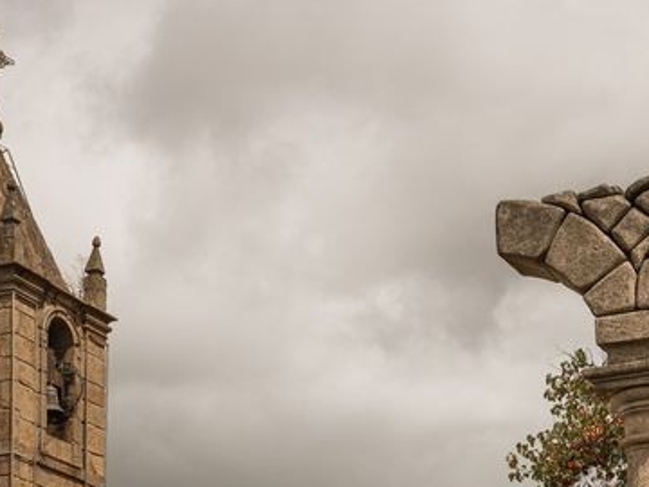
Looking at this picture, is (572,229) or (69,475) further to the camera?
(69,475)

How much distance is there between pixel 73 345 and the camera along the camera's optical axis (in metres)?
25.5

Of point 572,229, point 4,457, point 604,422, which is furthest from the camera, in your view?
point 4,457

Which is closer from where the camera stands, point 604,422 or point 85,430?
point 604,422

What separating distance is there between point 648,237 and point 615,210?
18 cm

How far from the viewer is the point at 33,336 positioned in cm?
2432

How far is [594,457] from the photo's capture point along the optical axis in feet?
55.2

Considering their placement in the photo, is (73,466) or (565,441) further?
(73,466)

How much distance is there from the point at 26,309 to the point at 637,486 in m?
17.7

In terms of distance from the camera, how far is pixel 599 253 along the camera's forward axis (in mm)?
7407

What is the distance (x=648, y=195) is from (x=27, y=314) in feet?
58.1

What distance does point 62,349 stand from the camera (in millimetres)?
25501

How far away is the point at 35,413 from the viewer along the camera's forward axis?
2430 centimetres

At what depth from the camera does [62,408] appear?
25.2 meters

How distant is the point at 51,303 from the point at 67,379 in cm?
110

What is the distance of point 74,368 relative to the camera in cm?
2533

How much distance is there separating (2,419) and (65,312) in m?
2.19

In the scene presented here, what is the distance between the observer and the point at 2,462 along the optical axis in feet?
77.4

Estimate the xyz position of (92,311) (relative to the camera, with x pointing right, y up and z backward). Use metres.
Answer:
(-3.25, -0.95, -25.89)

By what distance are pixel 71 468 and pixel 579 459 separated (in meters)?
9.97

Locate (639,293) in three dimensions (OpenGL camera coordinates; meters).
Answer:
(1.26, -0.20, -7.32)

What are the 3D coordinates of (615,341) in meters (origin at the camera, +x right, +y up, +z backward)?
(1.17, -0.39, -7.35)

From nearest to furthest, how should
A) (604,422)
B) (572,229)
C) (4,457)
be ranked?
1. (572,229)
2. (604,422)
3. (4,457)
